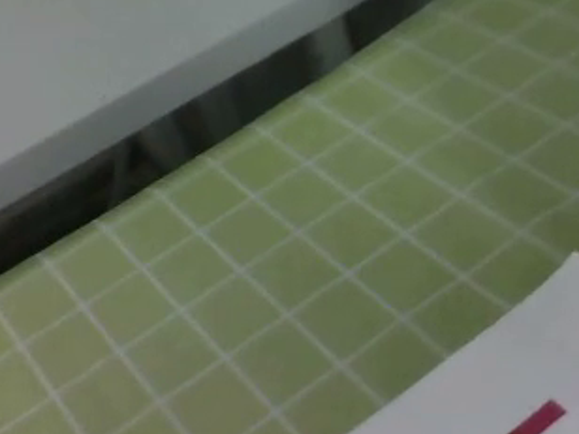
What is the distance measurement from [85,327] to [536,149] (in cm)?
26.9

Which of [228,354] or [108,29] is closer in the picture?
[228,354]

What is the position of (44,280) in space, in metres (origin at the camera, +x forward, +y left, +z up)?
(0.665, 0.143, -0.037)

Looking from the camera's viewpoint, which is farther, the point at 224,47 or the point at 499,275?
the point at 224,47

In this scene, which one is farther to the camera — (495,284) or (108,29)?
(108,29)

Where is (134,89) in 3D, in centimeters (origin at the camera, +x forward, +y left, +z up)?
(77.3, 10.7, 8.8)

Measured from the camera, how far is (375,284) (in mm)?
592

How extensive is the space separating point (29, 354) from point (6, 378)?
0.060ft

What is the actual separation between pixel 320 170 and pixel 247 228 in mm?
59

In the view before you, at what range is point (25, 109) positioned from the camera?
2.591ft

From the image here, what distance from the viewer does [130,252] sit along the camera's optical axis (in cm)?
66.4

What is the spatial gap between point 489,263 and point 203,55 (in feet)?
0.964

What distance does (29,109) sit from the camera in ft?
2.589

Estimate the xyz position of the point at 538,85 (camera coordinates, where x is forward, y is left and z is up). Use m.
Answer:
(0.678, -0.148, 0.079)

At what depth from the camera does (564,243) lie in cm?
57.8

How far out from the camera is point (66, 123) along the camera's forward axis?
0.765 meters

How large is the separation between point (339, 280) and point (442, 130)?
12.7 cm

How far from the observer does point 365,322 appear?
575 mm

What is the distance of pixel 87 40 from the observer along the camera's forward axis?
83.7cm

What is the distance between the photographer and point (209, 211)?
0.673m

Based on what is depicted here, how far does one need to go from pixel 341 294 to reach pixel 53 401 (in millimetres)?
159
